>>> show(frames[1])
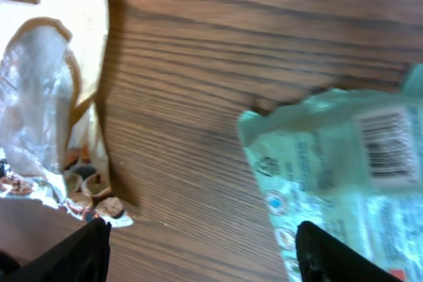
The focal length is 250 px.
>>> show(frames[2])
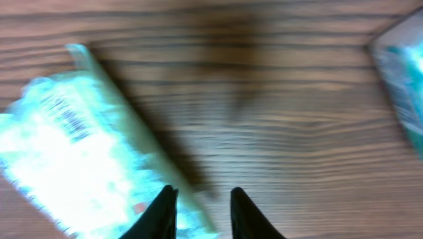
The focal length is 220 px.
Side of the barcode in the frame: left.
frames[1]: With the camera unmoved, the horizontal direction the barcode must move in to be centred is left.
